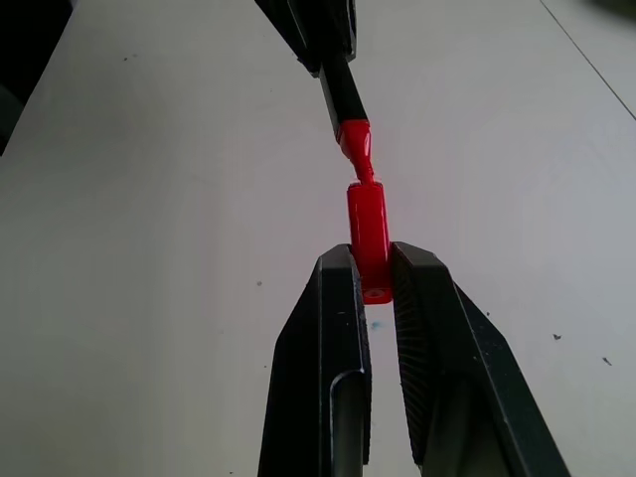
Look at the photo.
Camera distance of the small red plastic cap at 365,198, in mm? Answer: 102
